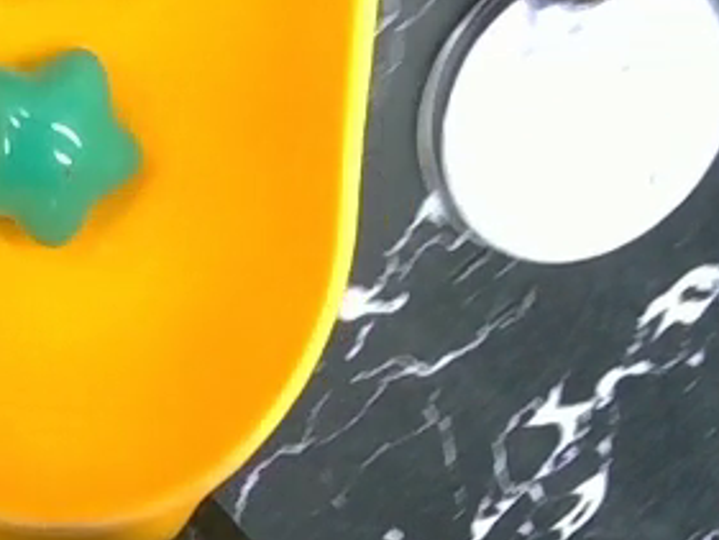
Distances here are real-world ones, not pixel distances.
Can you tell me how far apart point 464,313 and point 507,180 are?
0.148ft

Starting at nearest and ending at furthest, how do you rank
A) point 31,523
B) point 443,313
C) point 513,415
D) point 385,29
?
point 31,523, point 385,29, point 443,313, point 513,415

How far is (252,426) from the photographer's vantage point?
0.370ft

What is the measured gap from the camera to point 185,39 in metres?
0.121

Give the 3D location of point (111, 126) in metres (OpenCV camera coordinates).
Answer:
(-0.027, -0.016, 0.122)

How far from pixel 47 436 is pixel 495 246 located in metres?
0.234

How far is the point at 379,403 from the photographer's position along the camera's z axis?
348mm

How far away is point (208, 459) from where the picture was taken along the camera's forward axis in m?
0.111

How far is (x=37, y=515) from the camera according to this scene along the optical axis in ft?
0.343

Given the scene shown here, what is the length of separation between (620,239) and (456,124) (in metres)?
0.063

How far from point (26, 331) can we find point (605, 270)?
10.38 inches

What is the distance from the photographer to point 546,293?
354 millimetres

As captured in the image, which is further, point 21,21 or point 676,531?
point 676,531

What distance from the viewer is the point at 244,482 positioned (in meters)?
0.342

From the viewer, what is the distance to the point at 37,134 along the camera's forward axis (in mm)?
119

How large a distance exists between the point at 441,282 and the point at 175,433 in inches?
9.08

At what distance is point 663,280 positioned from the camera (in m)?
0.367

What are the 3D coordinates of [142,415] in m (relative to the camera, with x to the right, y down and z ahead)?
(-0.022, 0.015, 0.113)

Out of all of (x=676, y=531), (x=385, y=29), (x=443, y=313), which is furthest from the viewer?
(x=676, y=531)

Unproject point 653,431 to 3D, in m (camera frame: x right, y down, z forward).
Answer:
(0.091, 0.053, 0.389)

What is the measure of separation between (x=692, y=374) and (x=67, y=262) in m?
0.298

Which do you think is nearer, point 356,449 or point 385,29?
point 385,29
